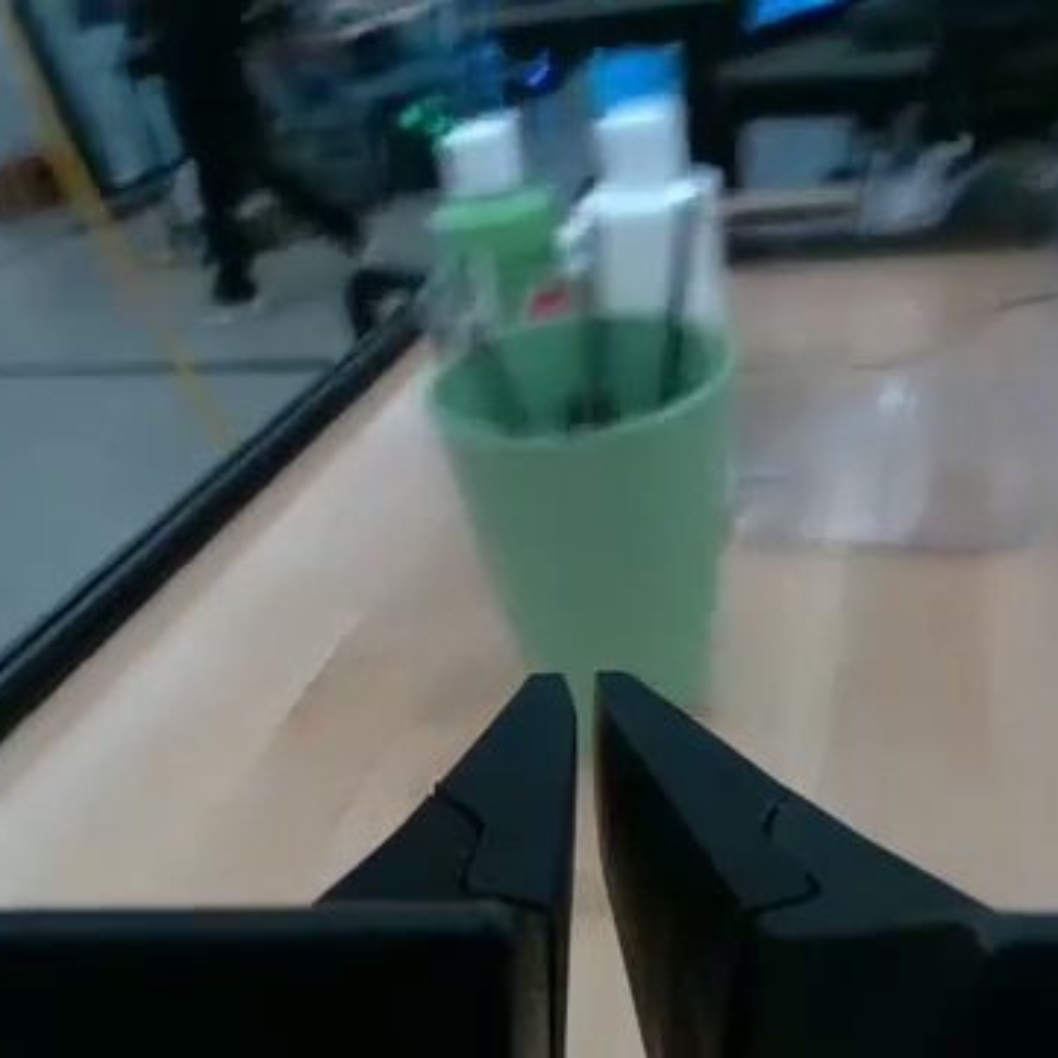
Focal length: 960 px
If y coordinates were measured upward from the bottom edge of the photo, which of the cup or the white cap at (480, 151) would have the larger y? the white cap
In the camera image, which way should you move to go from the white bottle at (648, 195) toward the white cap at (480, 151), right or left? left
In image coordinates where y increases downward, which object has the bigger y value: the cup or the white cap at (480, 151)? the cup
Suppose a robot labels objects in order along a horizontal pass, and the white bottle at (648, 195) gets an earlier label than the white cap at (480, 151). Did it start at the right or left? right
